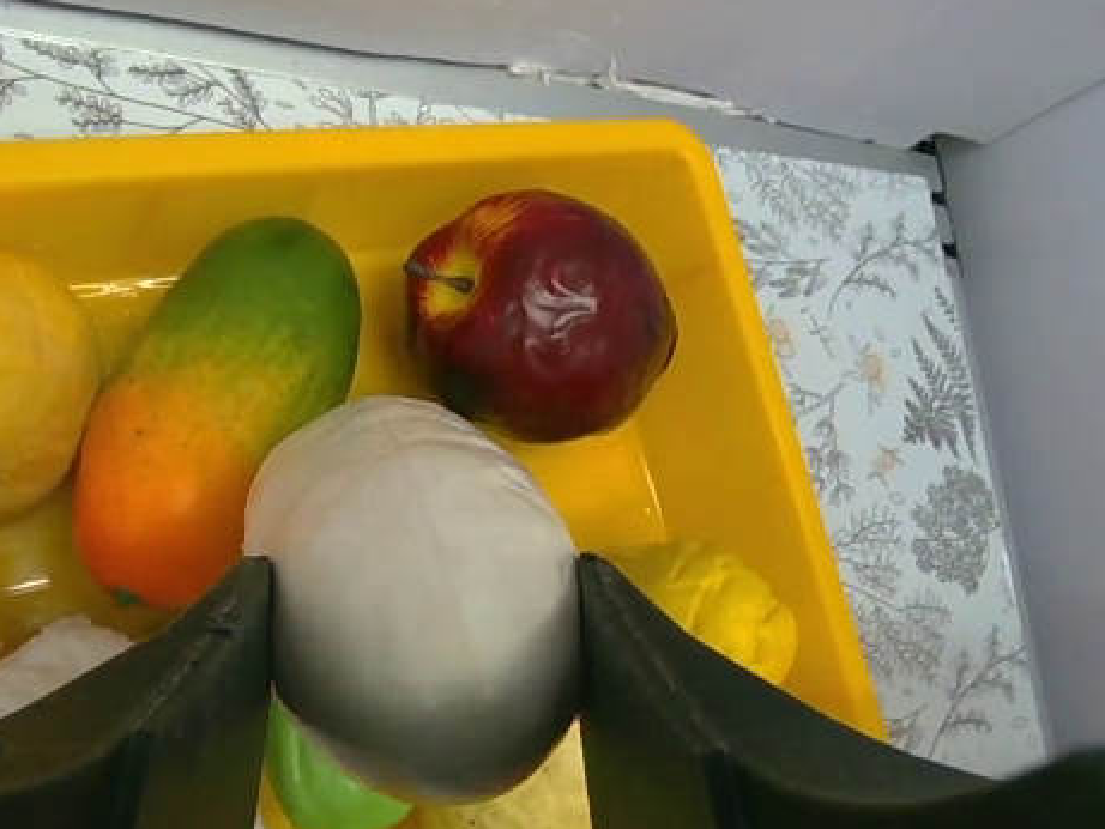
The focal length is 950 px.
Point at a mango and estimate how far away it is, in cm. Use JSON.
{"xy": [209, 427], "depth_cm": 21.7}
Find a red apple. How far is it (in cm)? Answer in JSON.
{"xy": [540, 310], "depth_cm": 26.4}
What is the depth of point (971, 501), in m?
0.445
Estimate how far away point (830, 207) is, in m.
0.439
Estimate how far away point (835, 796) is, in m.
0.054
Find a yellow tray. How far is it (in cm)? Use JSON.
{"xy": [725, 401], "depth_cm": 31.8}
